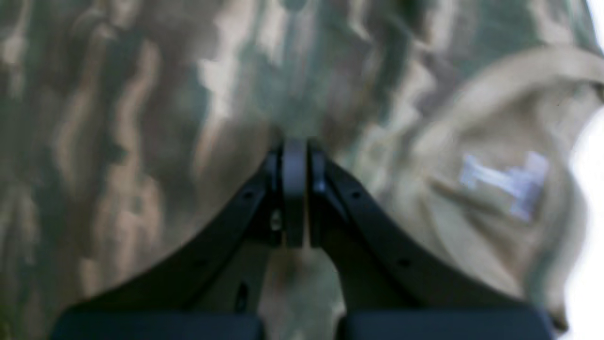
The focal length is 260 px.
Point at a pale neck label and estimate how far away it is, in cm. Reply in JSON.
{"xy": [502, 181], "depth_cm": 15.6}
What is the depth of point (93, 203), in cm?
15.2
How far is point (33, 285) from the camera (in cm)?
15.3
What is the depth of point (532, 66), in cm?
15.3
